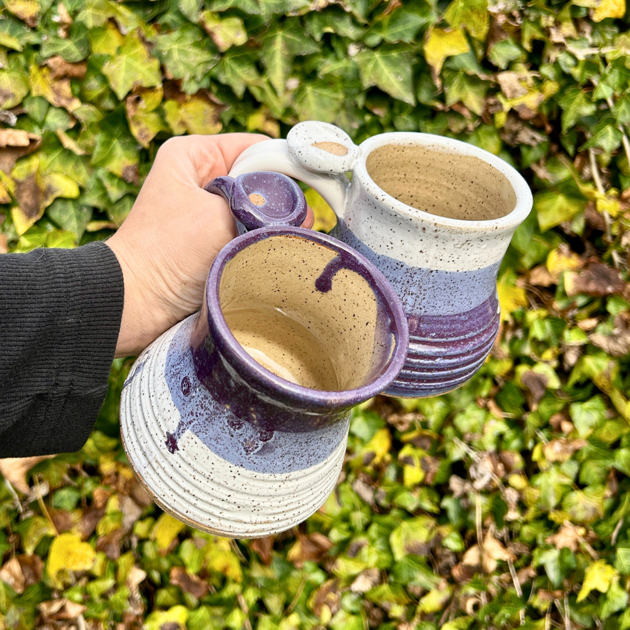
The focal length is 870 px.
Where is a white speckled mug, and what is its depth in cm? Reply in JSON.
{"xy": [416, 233], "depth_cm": 35.9}
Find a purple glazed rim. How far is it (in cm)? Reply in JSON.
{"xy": [269, 377], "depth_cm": 30.5}
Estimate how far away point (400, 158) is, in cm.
42.1
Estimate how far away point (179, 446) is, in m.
0.340
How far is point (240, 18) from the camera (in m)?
0.506
